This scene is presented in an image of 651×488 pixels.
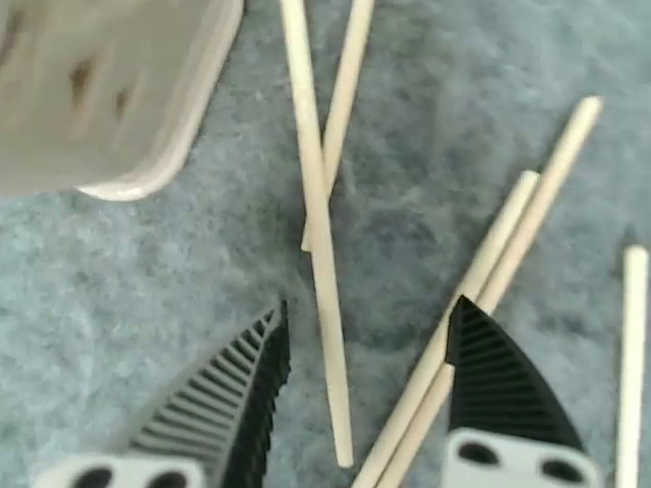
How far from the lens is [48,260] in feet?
0.448

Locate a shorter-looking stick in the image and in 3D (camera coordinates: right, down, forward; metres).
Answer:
(341, 113), at (0.007, -0.037, 0.131)

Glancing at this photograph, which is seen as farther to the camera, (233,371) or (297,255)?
(297,255)

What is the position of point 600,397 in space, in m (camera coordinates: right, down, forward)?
(0.096, 0.052, 0.157)

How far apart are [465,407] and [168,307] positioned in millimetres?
92

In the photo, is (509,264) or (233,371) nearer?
(233,371)

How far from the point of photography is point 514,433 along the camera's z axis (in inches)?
3.24

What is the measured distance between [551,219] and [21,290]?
16.0 cm

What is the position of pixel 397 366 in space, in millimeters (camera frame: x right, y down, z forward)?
(26, 41, 152)

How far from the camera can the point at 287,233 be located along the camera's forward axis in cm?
13.9

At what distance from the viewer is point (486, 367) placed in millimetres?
100

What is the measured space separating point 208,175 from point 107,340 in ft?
0.201

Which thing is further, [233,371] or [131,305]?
[131,305]

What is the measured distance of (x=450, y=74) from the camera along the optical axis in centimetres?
13.1

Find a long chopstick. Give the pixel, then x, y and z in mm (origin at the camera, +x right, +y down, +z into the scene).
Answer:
(317, 255), at (0, 4, 133)

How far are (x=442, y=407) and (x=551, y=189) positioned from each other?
0.075 metres

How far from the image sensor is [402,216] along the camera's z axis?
0.458 feet

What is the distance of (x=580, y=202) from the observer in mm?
138

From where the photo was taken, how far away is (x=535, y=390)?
9.2 cm
